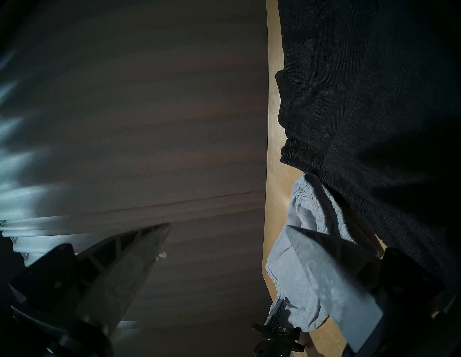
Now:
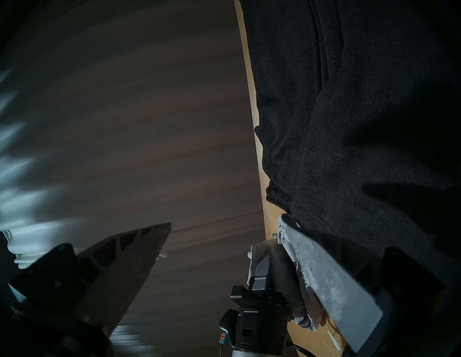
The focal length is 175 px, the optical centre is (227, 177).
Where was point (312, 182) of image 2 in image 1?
[368, 115]
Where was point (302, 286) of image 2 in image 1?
hidden
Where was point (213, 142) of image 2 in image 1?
[214, 112]
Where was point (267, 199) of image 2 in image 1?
[282, 160]
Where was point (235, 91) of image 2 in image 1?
[244, 58]
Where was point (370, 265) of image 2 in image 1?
on the gripper
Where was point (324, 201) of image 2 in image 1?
[380, 142]
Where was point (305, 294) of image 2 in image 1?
hidden
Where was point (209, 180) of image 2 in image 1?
[206, 153]
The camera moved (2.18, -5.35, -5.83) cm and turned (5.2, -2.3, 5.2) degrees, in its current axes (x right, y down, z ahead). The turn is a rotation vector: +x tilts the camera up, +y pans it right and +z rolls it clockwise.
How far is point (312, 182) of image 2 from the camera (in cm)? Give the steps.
Same point in image 1: (368, 115)
Lens distortion: too large to triangulate
Estimated depth ≈ 18.1 cm
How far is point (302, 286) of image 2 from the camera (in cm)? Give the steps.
Same point in image 1: hidden, so can't triangulate
Estimated depth ≈ 27.7 cm
